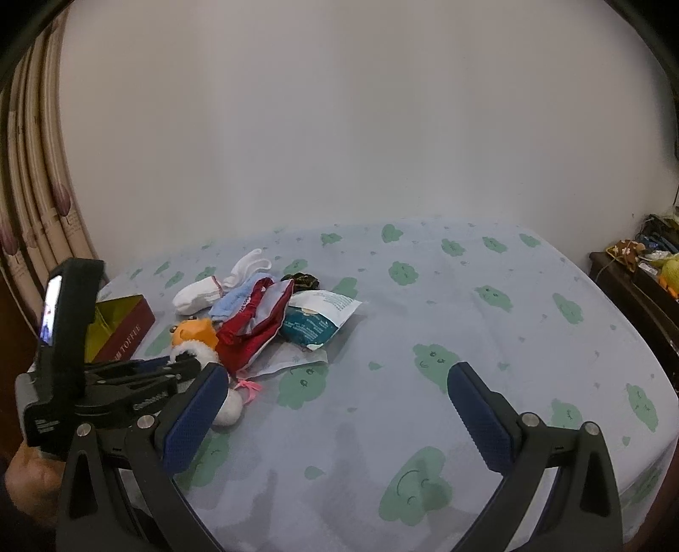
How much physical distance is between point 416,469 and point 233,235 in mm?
642

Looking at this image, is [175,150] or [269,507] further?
[175,150]

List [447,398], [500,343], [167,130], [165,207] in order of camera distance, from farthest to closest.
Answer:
[165,207]
[167,130]
[500,343]
[447,398]

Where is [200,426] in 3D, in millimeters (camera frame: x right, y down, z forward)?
(-48, 48, 72)

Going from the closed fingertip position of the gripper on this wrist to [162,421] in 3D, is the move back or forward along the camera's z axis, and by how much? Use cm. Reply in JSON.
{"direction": "back", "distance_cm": 7.0}

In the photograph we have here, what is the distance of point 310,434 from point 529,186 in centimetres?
67.9

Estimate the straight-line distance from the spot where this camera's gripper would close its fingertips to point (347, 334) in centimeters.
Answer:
16.1

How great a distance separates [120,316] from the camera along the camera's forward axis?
32.3cm

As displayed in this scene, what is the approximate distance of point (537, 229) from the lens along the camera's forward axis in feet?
1.74

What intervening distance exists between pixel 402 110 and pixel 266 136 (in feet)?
0.98

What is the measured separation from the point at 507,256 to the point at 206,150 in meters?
0.68

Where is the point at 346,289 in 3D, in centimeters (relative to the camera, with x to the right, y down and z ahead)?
(1.1, 0.2, 36.9)

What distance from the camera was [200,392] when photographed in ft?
0.25

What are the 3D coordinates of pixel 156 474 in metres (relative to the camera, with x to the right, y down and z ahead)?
(-0.045, 0.046, 0.040)

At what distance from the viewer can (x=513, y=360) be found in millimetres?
214

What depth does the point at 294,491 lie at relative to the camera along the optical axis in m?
0.15

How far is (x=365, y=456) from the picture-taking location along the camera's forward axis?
16.7 cm

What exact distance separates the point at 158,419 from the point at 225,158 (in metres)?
0.61

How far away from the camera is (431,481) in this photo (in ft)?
0.46

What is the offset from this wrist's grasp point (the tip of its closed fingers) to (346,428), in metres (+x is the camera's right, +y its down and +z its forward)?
(0.005, 0.078, 0.062)

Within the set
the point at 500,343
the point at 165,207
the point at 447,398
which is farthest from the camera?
the point at 165,207

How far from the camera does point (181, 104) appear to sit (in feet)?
1.42

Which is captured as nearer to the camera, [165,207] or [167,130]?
[167,130]

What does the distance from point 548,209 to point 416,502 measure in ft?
2.34

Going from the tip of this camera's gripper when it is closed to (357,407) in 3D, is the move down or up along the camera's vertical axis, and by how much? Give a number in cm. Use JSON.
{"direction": "down", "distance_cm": 6.5}

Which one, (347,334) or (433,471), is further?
(347,334)

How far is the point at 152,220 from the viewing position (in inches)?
24.24
